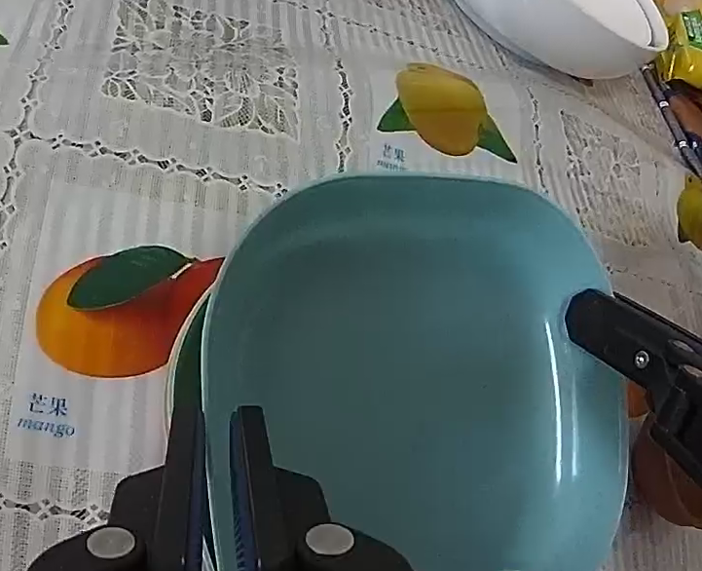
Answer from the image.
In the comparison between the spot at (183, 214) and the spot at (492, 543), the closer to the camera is the spot at (492, 543).
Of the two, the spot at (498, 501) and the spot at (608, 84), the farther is the spot at (608, 84).
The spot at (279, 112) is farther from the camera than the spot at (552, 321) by two inches.
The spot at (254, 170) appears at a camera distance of nine inches.
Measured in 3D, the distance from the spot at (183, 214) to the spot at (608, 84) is fourteen inches.
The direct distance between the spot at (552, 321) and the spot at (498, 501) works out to two inches.
